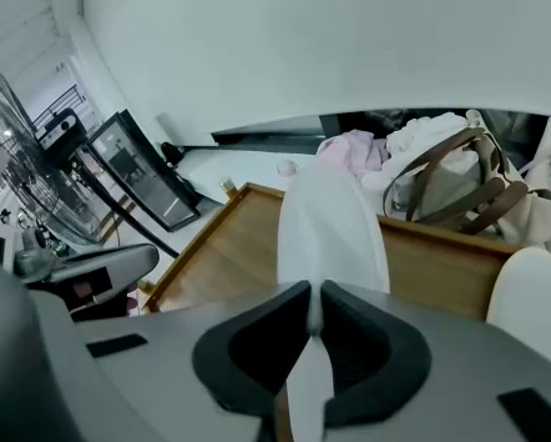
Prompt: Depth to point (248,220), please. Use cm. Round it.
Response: approx. 32 centimeters

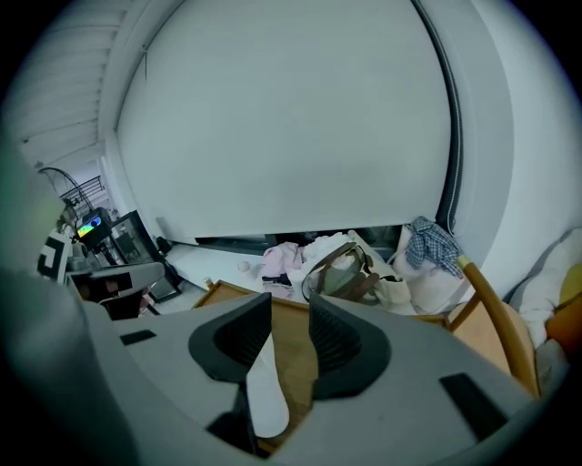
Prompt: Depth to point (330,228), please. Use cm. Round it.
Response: approx. 64 centimeters

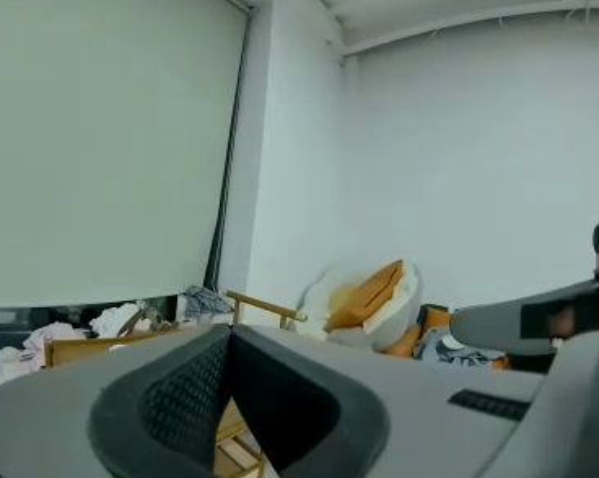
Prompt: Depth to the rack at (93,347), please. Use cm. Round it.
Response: approx. 50 centimeters

